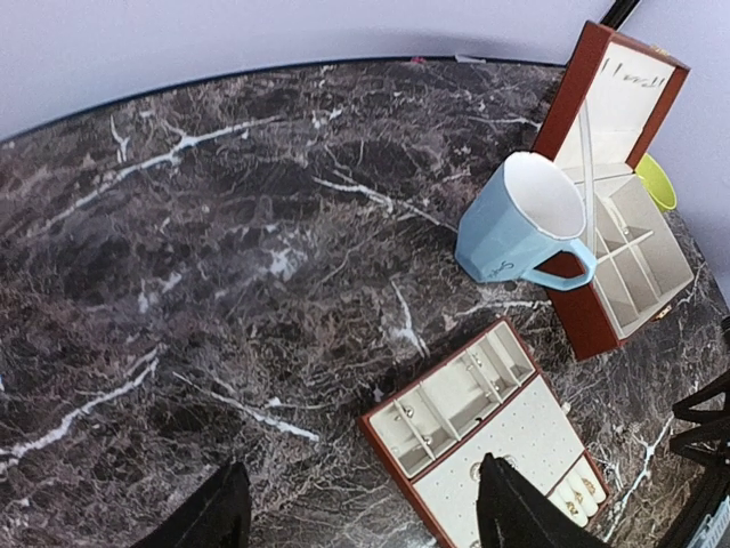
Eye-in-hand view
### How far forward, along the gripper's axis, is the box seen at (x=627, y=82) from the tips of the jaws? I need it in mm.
about 302 millimeters

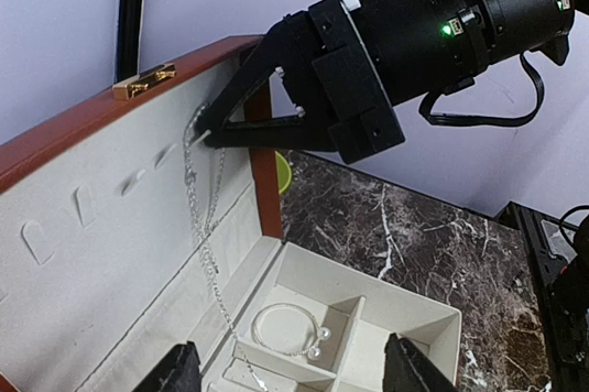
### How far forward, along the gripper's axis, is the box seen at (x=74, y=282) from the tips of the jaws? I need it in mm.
about 41 millimeters

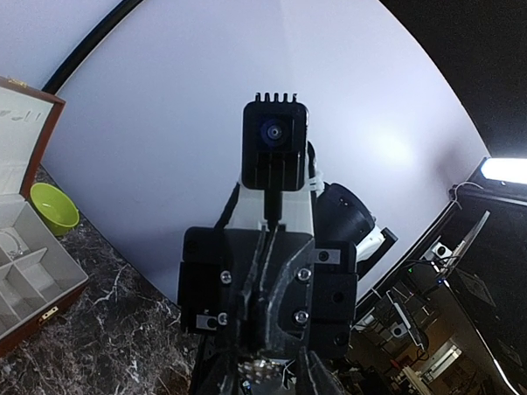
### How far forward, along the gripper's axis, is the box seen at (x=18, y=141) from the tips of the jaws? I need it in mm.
about 269 millimeters

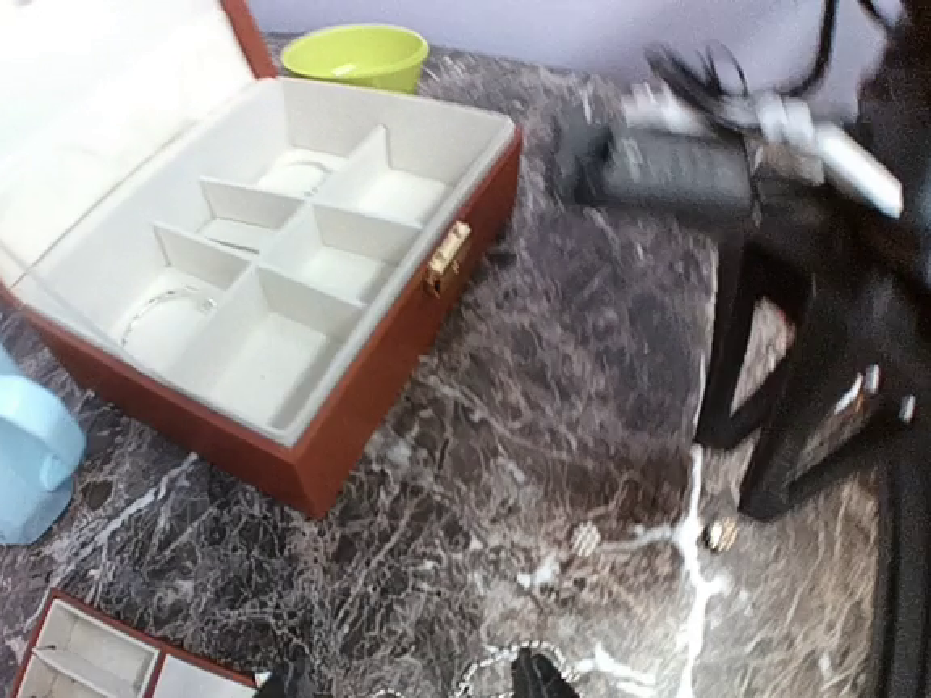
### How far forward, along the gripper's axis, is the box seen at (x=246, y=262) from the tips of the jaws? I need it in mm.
about 201 millimeters

